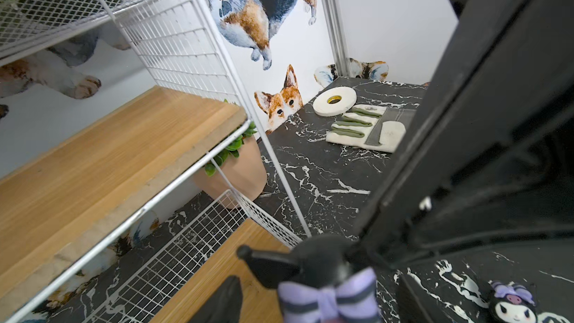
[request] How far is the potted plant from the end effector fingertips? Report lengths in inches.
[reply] Around 12.4 inches to the potted plant.
